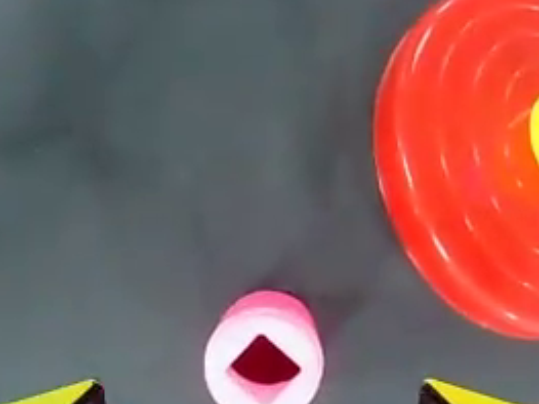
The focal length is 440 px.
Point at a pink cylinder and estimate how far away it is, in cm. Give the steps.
Pixel: (271, 382)
Edge pixels: (205, 357), (322, 357)
Apparent size = 322 - 205 = 117 px
Actual size ~ 3.4 cm
Distance = focal length * actual size / apparent size = 440 * 3.4 / 117 = 12.8 cm
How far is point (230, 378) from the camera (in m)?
0.120
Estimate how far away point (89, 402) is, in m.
0.097
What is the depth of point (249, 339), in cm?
12.0
